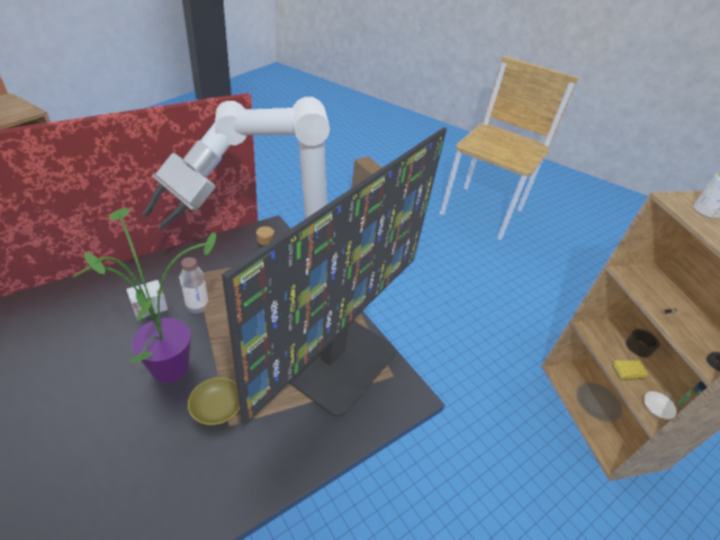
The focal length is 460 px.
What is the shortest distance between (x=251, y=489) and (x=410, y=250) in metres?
0.562

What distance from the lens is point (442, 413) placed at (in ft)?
5.991

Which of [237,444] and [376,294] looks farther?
[376,294]

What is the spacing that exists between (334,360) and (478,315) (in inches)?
55.87

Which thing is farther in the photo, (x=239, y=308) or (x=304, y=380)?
(x=304, y=380)

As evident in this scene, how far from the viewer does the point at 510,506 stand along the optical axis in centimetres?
158.7

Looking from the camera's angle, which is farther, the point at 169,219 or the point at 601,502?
the point at 601,502

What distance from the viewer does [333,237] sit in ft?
2.229

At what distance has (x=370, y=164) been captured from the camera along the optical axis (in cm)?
249.0

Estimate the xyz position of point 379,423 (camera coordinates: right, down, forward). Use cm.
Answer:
(3.8, 29.9, 89.2)

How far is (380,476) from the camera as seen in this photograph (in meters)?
1.617

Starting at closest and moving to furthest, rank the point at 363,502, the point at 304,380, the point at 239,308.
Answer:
the point at 239,308
the point at 304,380
the point at 363,502

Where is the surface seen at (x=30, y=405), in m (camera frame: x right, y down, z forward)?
(-0.607, 0.250, 0.844)

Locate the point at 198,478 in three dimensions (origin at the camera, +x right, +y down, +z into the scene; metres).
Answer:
(-0.275, 0.356, 0.782)

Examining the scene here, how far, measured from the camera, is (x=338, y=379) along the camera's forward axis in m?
0.942

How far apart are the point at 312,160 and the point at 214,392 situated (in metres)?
0.493

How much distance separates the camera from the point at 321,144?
2.903 feet

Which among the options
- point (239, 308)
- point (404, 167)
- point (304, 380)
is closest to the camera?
point (239, 308)

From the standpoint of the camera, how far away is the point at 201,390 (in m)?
0.888

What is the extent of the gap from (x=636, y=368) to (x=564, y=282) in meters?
0.891

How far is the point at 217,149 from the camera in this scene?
0.944 m

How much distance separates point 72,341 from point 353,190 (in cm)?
70.8

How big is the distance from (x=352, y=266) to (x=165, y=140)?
0.725 metres
